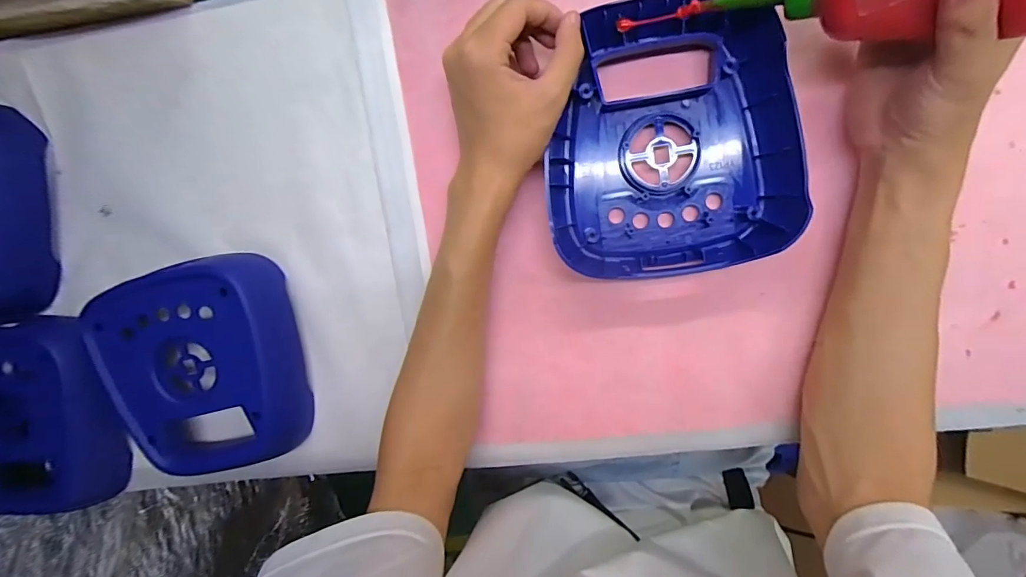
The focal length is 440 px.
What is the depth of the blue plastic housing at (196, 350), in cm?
36.6
